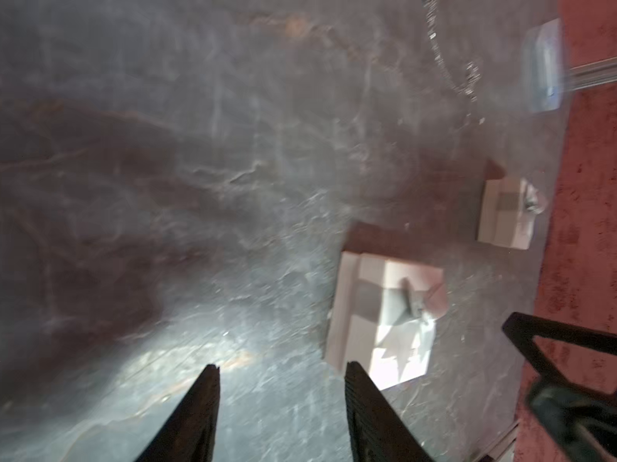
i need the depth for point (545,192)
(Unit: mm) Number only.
570
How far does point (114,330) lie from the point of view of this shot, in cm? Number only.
9.6
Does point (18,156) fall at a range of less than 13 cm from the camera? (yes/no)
Yes
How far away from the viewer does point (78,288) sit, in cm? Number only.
8.7
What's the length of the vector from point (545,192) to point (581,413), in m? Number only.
0.610
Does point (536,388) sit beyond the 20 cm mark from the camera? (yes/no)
No
